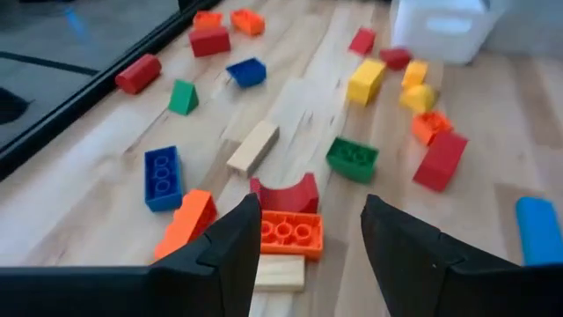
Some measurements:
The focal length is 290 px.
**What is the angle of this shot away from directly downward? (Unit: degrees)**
41

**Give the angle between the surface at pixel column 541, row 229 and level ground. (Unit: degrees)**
5

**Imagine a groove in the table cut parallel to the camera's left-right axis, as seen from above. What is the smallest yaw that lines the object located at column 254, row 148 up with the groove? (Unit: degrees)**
63

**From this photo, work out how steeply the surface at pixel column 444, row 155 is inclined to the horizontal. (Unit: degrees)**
1

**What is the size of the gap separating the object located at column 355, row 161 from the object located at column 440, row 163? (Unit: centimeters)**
4.0

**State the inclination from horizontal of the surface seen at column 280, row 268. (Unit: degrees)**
3

